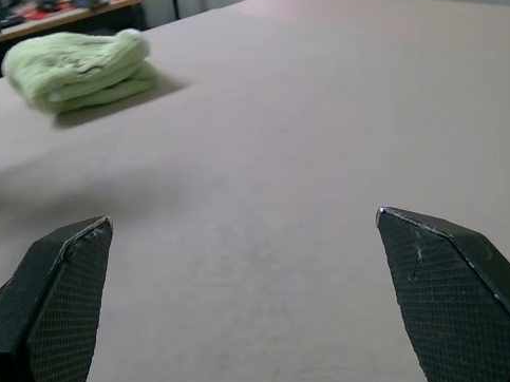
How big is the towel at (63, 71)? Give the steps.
Actual size ~ 15.9 cm
Edge pixels: (10, 82), (147, 55)
Apparent size = sqrt((147 - 10)**2 + (82 - 55)**2) = 140 px
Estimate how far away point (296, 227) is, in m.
0.252
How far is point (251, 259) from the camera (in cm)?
23.6
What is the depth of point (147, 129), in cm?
40.2
